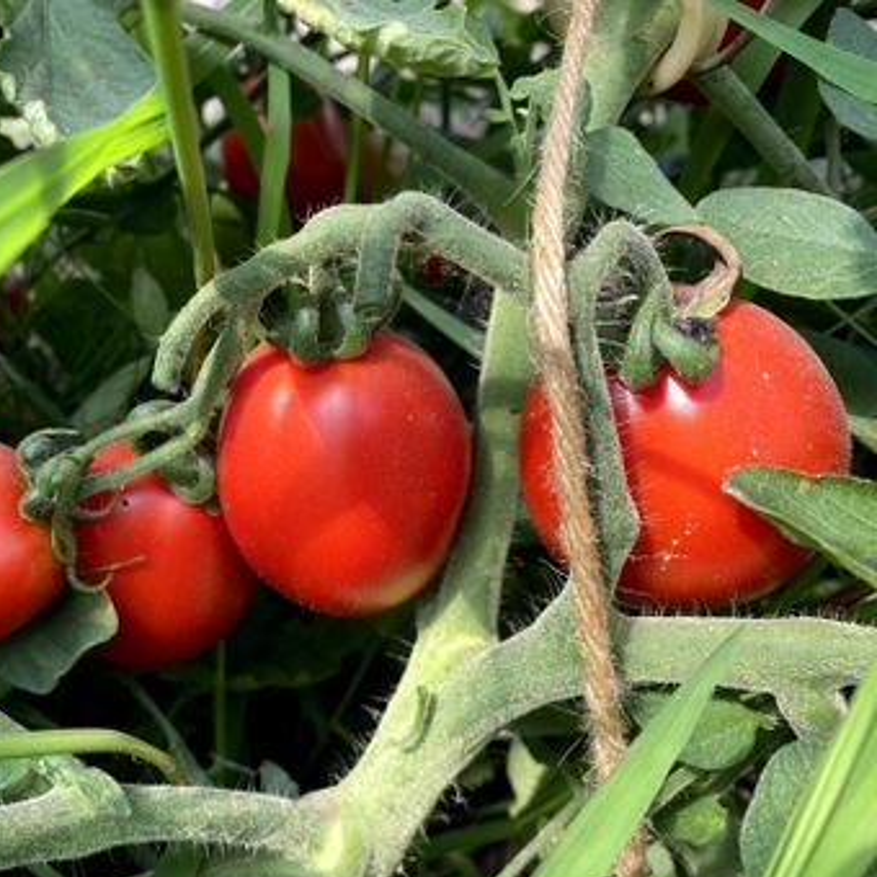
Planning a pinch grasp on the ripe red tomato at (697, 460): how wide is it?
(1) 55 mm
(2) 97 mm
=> (1)
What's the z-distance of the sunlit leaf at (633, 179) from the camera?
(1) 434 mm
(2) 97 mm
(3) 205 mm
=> (1)
